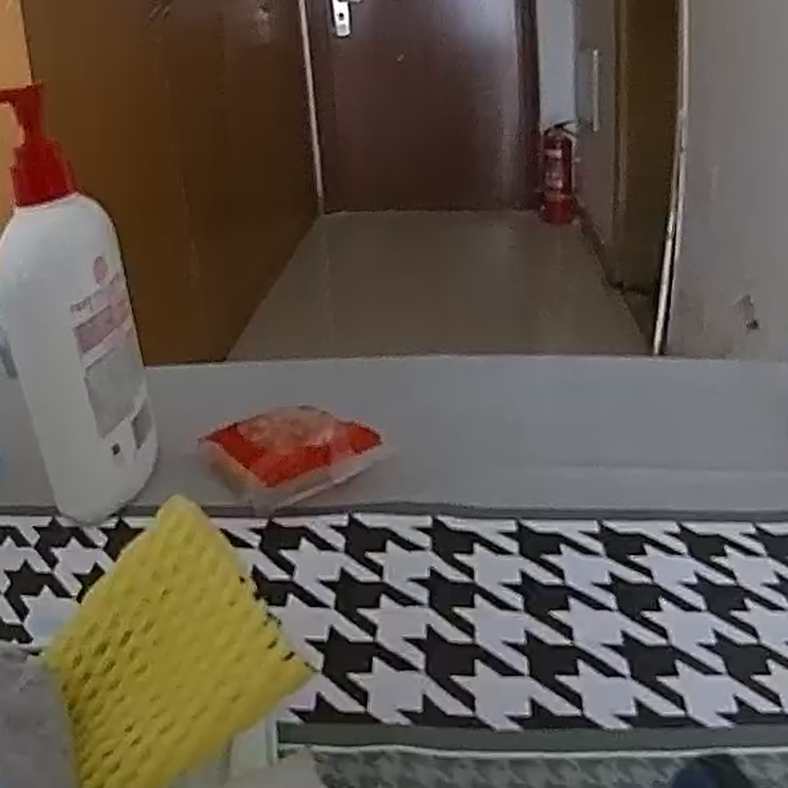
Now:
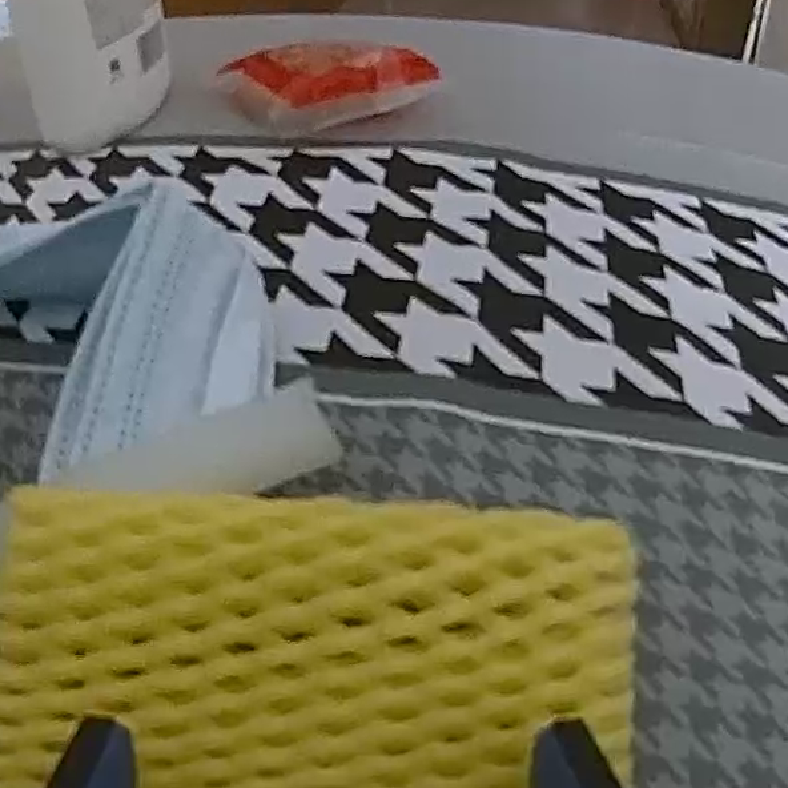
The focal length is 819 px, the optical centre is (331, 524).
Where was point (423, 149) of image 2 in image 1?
[373, 512]
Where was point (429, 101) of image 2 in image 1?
[374, 468]
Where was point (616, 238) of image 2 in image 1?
[530, 578]
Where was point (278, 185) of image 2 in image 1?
[261, 558]
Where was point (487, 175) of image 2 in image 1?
[425, 532]
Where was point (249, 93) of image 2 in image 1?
[227, 467]
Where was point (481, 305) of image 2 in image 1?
[426, 659]
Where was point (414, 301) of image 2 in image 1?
[376, 661]
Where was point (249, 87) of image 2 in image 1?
[226, 461]
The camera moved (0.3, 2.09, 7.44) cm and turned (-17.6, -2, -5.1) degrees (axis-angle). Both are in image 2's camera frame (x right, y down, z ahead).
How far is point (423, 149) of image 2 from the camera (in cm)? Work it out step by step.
Match in image 1: (373, 512)
Lens distortion: too large to triangulate
Estimated depth ≈ 26.5 cm
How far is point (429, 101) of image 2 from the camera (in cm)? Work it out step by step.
Match in image 1: (374, 468)
Lens distortion: too large to triangulate
Estimated depth ≈ 29.1 cm
